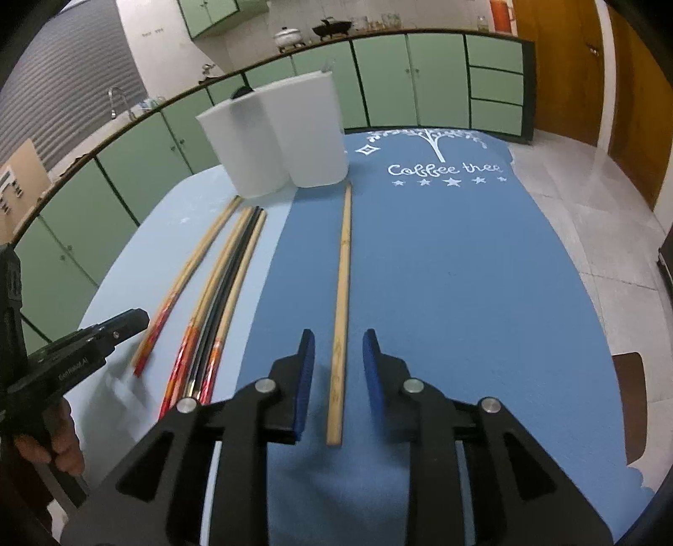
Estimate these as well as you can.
Which one is less deep in the scene, the spot at pixel (352, 91) or the spot at pixel (324, 457)?
A. the spot at pixel (324, 457) B. the spot at pixel (352, 91)
A. the spot at pixel (324, 457)
Check: the spot at pixel (131, 333) nearer than 2 inches to camera?
A. Yes B. No
B. No
Report the depth value at the spot at pixel (481, 152).
A. 3.2 inches B. 10.3 inches C. 4.8 inches D. 7.0 inches
B. 10.3 inches
Depth-wise, which is further back, the spot at pixel (340, 124) or the spot at pixel (137, 360)?
A. the spot at pixel (340, 124) B. the spot at pixel (137, 360)
A. the spot at pixel (340, 124)
The spot at pixel (194, 145) — depth?
A. 52.8 inches B. 78.7 inches
A. 52.8 inches
The spot at pixel (137, 360) to the spot at pixel (481, 152), how far?
A. 9.1 inches B. 31.8 inches C. 17.0 inches D. 4.9 inches
C. 17.0 inches
Now find how far the spot at pixel (194, 145) is from the spot at pixel (352, 91).
A. 97.4 inches B. 44.5 inches
B. 44.5 inches
I want to know how far the spot at pixel (131, 333) is from the spot at pixel (324, 457).
A. 6.8 inches B. 3.4 inches
A. 6.8 inches
